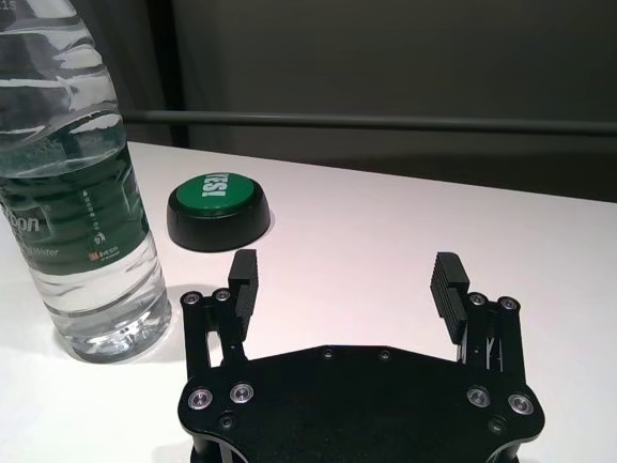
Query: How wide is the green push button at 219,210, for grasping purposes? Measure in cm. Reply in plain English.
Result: Side to side, the width of the green push button at 219,210 is about 8.2 cm.
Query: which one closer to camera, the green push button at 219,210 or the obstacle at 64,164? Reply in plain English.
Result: The nearer to the camera, of the green push button at 219,210 and the obstacle at 64,164, is the obstacle.
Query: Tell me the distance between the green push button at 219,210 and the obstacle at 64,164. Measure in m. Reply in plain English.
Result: The obstacle at 64,164 lies at a distance from the green push button at 219,210 of about 0.155 m.
